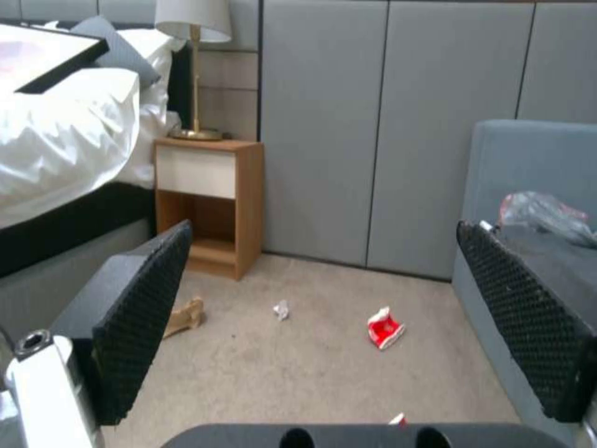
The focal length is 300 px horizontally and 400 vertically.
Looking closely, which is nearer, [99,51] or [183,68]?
[99,51]

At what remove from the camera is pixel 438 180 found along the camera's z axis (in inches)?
52.51

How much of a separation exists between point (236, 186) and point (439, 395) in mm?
889

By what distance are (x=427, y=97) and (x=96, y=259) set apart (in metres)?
1.337

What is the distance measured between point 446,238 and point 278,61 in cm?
98.3

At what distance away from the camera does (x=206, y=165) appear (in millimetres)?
1234

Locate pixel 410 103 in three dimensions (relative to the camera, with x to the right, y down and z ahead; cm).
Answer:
(47.4, -39.0, 128.9)

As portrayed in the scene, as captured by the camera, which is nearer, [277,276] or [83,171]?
[83,171]

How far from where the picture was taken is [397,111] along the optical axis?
130.8cm

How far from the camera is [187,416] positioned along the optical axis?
688mm

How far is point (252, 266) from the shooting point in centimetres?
140.7

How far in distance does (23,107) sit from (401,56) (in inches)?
49.44

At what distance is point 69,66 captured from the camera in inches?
36.44

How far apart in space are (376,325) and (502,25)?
0.983m

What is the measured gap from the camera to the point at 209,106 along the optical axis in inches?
59.42

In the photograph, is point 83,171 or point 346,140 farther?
point 346,140

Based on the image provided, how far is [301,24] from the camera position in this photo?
1.322 metres

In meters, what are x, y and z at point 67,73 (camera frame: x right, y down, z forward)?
(-0.709, -0.348, 0.920)

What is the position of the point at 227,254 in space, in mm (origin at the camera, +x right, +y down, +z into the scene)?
(-323, 98, 1364)

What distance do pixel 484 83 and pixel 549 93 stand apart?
0.752 ft

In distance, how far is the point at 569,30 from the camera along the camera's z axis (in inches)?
43.38
